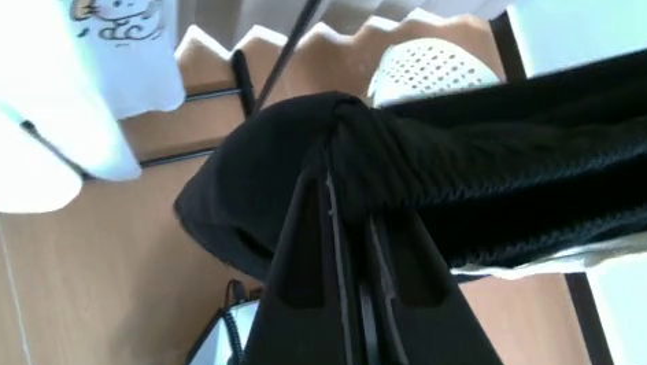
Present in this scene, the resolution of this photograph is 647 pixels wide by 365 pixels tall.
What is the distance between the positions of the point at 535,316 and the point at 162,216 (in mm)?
1268

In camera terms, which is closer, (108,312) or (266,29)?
(108,312)

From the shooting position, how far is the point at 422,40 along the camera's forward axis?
1185 mm

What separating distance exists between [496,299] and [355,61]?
3.033ft

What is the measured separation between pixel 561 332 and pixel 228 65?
1.434 meters

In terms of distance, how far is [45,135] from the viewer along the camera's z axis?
0.476 meters

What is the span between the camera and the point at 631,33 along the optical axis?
124.3 cm

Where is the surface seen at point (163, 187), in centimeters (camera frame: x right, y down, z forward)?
(-44.8, 1.3, 124.8)

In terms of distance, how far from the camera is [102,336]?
3.741ft

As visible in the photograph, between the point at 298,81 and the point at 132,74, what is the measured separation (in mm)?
741

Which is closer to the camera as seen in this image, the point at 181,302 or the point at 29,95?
the point at 29,95

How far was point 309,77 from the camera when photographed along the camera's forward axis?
143.3 cm

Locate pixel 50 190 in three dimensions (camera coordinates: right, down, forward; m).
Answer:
(-0.283, 0.008, 0.454)

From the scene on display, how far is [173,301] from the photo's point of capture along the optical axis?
120.6cm

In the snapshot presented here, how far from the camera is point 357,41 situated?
151.0 cm

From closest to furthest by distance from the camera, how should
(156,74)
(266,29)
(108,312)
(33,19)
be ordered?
(33,19) < (156,74) < (108,312) < (266,29)

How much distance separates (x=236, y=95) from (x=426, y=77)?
0.576 meters

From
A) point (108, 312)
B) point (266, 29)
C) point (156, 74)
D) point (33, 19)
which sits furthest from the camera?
point (266, 29)

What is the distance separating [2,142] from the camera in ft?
1.159

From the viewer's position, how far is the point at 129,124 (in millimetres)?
1239

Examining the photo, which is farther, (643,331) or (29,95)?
(643,331)

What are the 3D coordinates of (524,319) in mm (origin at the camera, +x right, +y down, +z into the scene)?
(683, 464, 1524)

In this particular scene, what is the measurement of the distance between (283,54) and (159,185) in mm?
572
